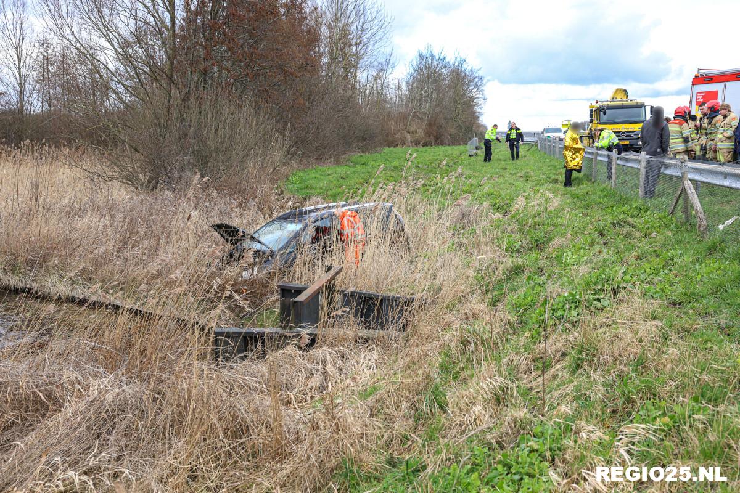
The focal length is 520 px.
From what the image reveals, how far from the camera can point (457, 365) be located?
172 inches

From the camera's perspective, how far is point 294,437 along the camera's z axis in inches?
142

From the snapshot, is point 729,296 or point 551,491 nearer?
point 551,491

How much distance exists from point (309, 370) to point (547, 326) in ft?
6.90

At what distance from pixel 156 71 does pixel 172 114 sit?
101 inches

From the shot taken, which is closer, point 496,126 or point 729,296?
point 729,296

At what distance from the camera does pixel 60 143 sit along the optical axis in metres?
15.0

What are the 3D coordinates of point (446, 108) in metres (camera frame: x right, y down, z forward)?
(7.09, -12.73, 48.31)

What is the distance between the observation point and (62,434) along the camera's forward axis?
12.0 feet

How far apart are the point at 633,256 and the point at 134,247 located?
21.6 ft

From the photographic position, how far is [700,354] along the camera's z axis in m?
3.48

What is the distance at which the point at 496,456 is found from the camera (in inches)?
122

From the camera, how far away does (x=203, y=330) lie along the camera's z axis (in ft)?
16.7

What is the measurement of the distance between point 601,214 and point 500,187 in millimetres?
4997

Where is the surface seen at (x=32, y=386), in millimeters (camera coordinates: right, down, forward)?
(-2662, 1106, 4125)

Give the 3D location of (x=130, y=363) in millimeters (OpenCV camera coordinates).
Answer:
(-2071, 1010, 4523)

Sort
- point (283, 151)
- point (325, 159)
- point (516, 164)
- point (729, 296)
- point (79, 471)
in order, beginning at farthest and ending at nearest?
point (325, 159) > point (516, 164) > point (283, 151) > point (729, 296) > point (79, 471)

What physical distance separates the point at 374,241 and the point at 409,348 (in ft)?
7.04

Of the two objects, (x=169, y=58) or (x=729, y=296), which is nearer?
(x=729, y=296)

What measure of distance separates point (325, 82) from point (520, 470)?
27195mm

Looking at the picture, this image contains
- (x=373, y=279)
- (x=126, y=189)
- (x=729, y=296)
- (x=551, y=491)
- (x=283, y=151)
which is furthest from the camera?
(x=283, y=151)

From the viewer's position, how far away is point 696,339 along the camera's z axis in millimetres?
3789

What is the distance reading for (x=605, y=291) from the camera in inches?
193
